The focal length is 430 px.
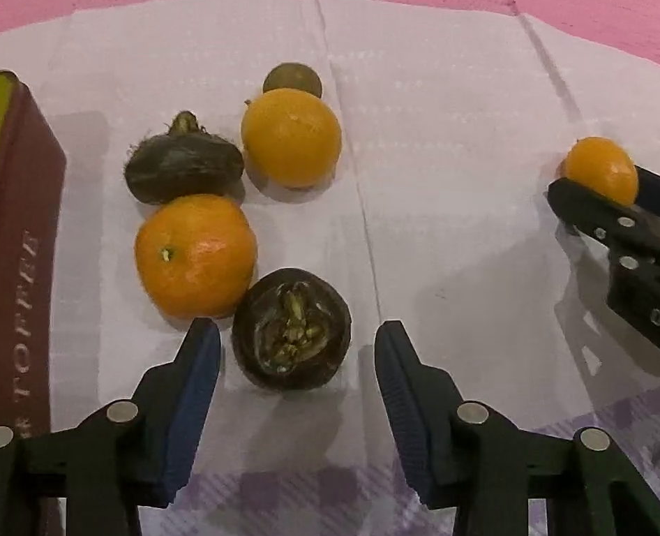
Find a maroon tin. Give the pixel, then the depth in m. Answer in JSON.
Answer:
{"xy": [15, 249], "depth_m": 0.115}

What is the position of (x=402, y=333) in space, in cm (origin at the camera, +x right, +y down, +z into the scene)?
(1.9, 1.7, 10.9)

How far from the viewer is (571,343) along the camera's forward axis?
0.163m

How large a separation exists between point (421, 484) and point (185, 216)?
0.321ft

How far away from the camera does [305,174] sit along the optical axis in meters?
0.157

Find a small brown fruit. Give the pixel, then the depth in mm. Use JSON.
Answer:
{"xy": [292, 79], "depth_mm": 170}

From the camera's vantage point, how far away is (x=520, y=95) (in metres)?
0.214

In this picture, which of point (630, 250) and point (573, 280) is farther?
point (573, 280)

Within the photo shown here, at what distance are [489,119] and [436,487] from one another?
18.8 cm

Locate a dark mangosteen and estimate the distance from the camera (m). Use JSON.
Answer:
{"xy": [292, 329], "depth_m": 0.130}

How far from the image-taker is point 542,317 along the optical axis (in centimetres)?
16.6

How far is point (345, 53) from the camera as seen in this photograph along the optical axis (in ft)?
0.681

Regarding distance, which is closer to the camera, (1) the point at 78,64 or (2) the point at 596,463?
(2) the point at 596,463

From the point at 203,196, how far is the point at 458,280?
0.102 m

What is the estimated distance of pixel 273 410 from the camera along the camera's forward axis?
14.0cm

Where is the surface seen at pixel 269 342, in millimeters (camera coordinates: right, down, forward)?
(-18, 23, 129)

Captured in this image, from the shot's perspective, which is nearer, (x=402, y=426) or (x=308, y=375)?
(x=402, y=426)

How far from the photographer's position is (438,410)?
0.084 m

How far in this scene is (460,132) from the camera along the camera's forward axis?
0.645ft

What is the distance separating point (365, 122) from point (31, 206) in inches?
5.85
